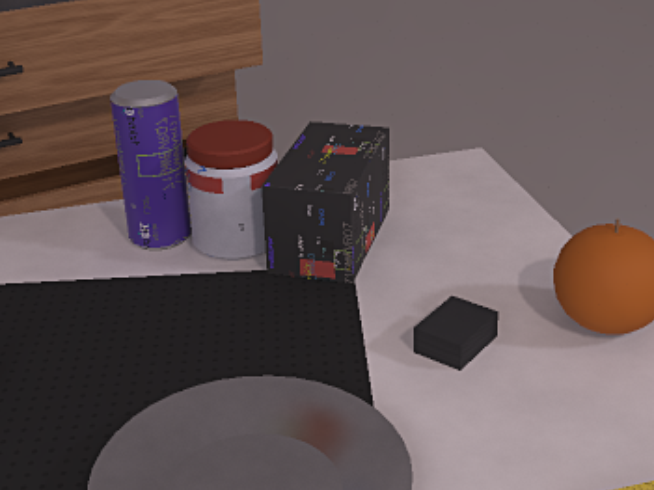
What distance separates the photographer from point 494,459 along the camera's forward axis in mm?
632

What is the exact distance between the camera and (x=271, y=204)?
0.797 meters

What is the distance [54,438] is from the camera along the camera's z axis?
660 millimetres

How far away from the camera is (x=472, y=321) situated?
72.5cm

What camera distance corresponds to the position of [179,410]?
65.6cm

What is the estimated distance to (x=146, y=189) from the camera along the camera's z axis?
32.94 inches

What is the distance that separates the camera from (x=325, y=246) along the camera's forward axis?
2.631 ft

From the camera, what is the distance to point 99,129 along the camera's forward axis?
1625 mm

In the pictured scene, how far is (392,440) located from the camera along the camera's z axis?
622 millimetres
